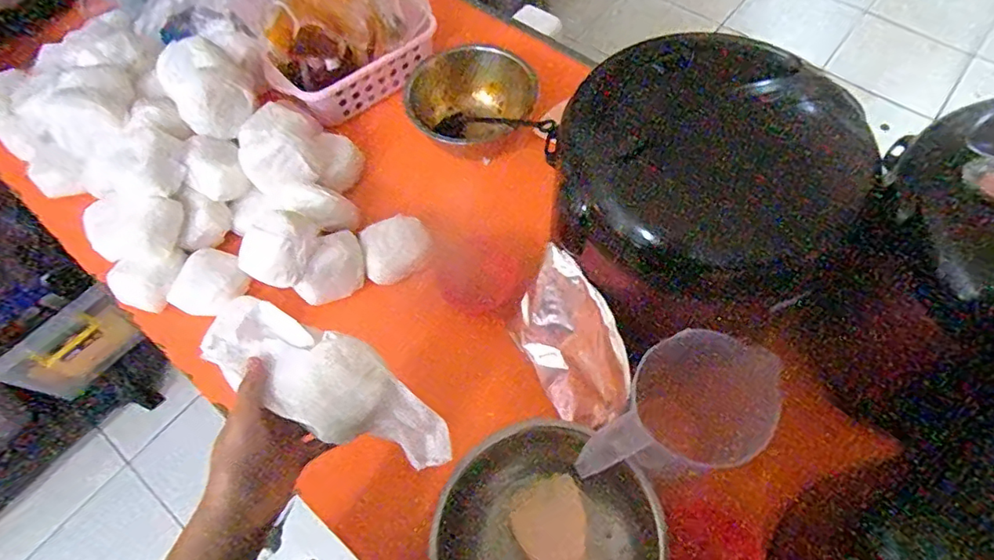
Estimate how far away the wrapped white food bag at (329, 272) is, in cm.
64.3
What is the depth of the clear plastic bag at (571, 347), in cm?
53.3
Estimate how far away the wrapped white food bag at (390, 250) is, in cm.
67.7
